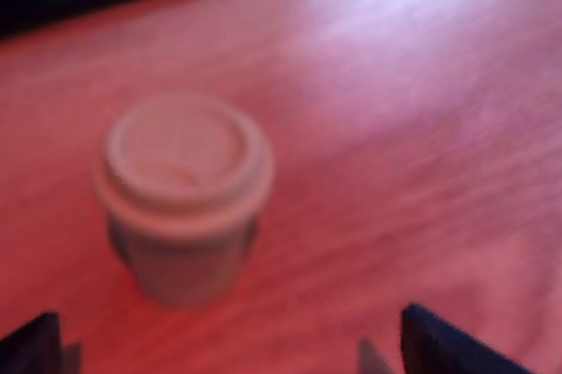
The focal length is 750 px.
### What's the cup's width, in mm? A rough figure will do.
That'd be about 33 mm.

